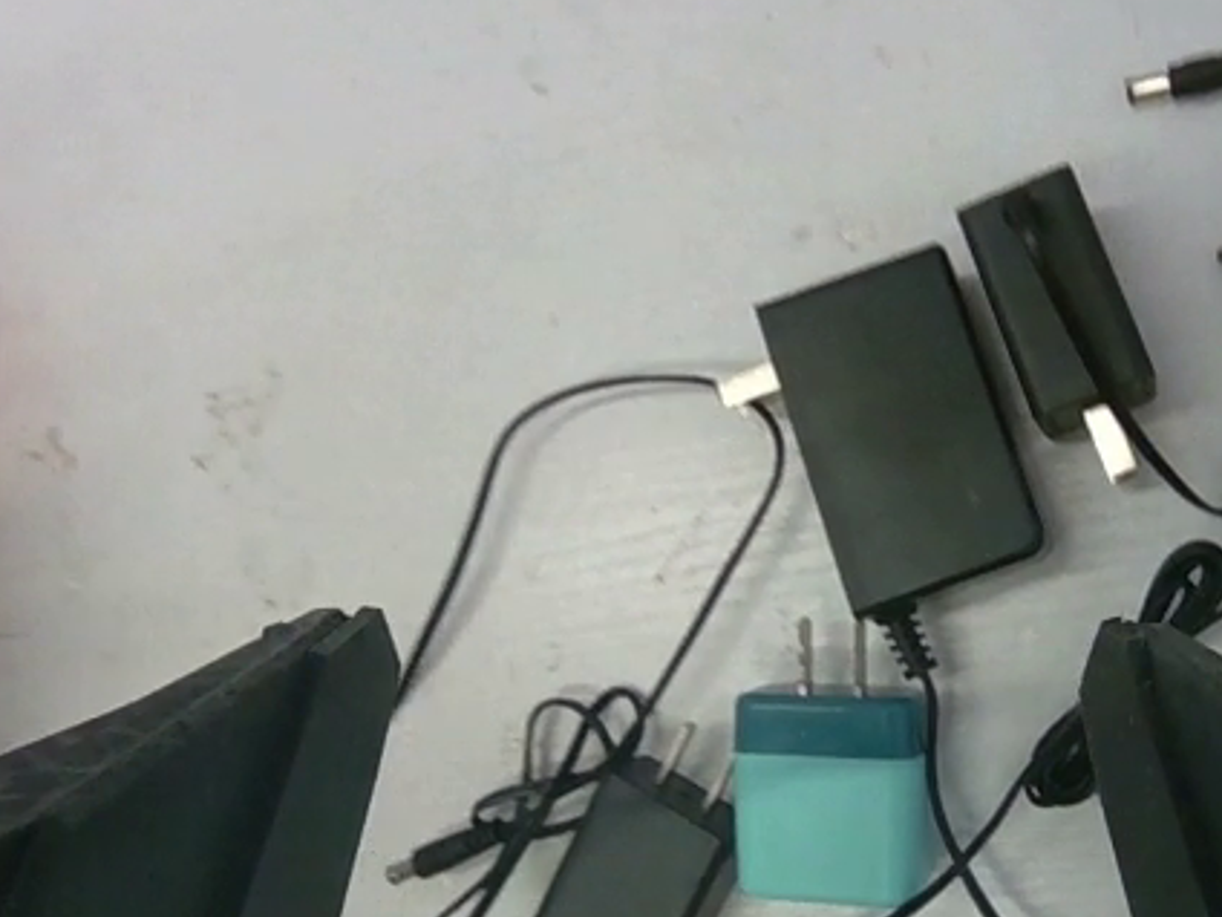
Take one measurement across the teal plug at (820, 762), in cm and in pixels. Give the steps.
Actual size ~ 4.1 cm
Endpoints: (736, 762), (923, 762)
Size in the image = 923 - 736 = 187 px
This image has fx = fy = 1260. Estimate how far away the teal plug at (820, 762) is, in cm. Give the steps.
Distance = focal length * actual size / size in the image = 1260 * 4.1 / 187 = 27.6 cm
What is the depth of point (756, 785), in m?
0.275
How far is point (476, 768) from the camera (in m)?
0.324
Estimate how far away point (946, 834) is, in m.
0.280
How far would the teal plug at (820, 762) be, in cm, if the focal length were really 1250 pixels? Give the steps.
Distance = focal length * actual size / size in the image = 1250 * 4.1 / 187 = 27.4 cm
